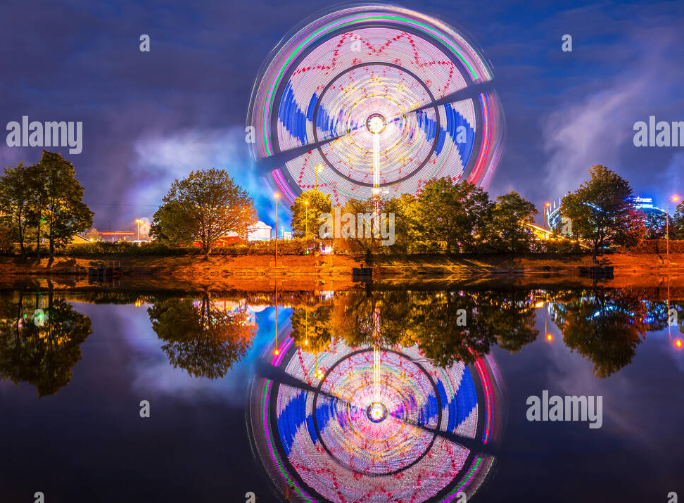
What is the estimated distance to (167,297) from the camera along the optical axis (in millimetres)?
25176

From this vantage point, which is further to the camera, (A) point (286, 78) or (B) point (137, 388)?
(A) point (286, 78)

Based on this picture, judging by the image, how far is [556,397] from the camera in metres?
7.07

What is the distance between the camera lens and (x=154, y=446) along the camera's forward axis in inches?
213

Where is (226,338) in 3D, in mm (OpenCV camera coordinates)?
(-2565, 1932, 12437)

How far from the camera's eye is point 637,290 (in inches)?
1126

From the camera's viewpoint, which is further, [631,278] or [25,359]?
[631,278]

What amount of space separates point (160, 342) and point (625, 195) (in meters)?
60.7

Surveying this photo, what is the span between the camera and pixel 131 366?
365 inches

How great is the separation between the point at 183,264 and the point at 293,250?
35.4 feet

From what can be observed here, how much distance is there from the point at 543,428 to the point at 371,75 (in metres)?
40.5

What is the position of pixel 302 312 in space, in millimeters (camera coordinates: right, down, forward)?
(-1278, 1974, 17920)

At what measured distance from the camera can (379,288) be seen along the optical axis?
30.3 meters

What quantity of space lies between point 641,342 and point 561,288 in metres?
21.5

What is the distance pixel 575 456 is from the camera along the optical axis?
16.1 feet

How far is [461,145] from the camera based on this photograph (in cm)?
4286

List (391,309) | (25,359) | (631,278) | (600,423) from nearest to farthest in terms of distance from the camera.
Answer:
(600,423)
(25,359)
(391,309)
(631,278)

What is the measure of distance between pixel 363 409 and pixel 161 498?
2.85 meters

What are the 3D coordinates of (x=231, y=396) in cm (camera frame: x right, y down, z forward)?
(-144, 188, 722)

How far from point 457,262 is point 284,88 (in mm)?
22760

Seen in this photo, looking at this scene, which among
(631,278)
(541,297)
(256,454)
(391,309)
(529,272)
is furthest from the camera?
(529,272)

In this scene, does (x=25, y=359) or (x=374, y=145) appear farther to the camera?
(x=374, y=145)

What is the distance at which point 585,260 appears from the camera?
180 ft
